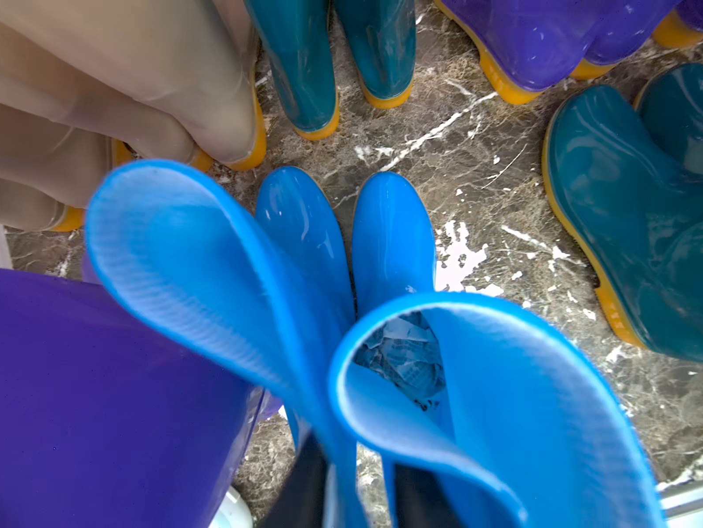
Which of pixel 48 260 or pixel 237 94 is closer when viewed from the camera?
pixel 237 94

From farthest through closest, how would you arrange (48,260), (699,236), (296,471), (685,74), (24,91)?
(48,260)
(685,74)
(699,236)
(24,91)
(296,471)

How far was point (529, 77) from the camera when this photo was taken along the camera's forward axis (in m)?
0.28

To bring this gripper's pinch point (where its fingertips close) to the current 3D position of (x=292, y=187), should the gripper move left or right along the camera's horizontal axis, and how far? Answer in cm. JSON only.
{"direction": "left", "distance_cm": 6.3}

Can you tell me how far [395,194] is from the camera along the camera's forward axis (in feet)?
0.93

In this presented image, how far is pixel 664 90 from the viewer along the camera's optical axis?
0.923 feet

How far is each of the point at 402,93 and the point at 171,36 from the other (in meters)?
0.21

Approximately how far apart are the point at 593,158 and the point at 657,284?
117 millimetres

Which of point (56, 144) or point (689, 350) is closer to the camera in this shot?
point (689, 350)

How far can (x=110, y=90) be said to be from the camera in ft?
0.74

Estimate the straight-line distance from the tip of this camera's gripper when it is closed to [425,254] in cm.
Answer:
20.6

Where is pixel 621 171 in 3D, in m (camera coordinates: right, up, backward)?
(0.243, 0.078, -0.257)

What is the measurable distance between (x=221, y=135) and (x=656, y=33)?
18.53 inches

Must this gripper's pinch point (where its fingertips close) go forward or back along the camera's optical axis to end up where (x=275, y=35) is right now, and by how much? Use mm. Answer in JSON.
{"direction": "forward", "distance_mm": 88}

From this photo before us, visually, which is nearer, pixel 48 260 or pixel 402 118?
pixel 402 118

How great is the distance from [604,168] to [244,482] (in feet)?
1.56

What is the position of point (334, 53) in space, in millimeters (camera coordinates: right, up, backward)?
(-19, 232, -348)

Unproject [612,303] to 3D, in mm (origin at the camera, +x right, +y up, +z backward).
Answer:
(259, -37, -284)

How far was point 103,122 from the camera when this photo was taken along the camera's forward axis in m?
0.23

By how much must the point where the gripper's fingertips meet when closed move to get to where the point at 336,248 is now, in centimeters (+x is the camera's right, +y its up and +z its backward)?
(-1.8, 6.4, -20.3)

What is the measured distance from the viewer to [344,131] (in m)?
0.34

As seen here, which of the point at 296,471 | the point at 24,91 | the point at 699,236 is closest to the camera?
the point at 296,471

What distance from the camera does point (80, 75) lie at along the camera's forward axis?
0.673ft

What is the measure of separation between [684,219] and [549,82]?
0.16m

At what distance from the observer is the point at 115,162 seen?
343 millimetres

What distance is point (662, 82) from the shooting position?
0.28 meters

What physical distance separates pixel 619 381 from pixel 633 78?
30.6cm
